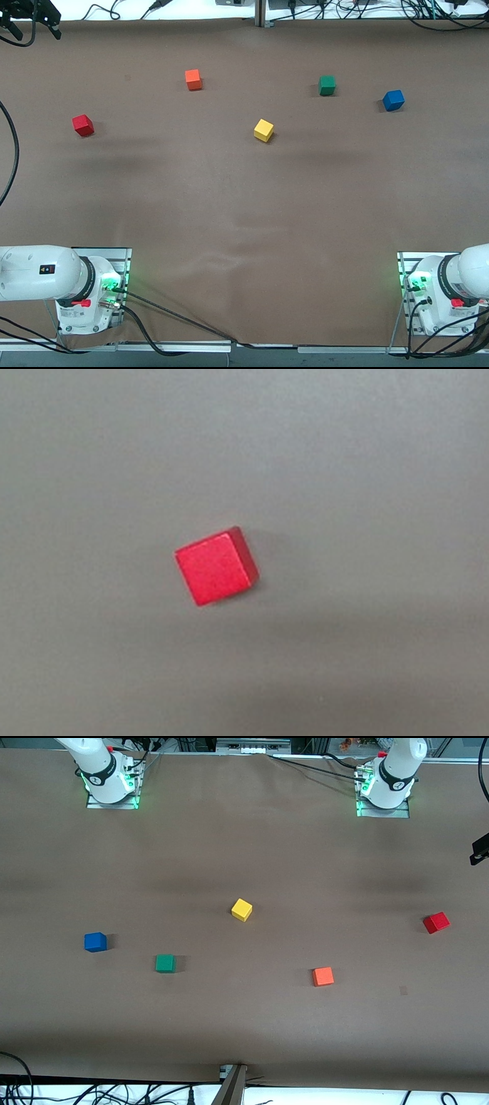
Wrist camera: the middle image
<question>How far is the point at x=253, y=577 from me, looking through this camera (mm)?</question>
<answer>553 mm or so.</answer>
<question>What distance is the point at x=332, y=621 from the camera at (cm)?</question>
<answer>57.0 cm from the camera.</answer>
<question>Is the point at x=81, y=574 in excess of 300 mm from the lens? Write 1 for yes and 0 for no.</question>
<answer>1</answer>
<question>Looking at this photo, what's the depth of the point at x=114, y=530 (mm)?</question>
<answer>About 589 mm.</answer>
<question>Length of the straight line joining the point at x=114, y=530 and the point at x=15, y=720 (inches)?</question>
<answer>Roughly 7.9 in in a straight line.</answer>
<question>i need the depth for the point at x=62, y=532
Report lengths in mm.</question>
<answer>Roughly 597 mm.</answer>
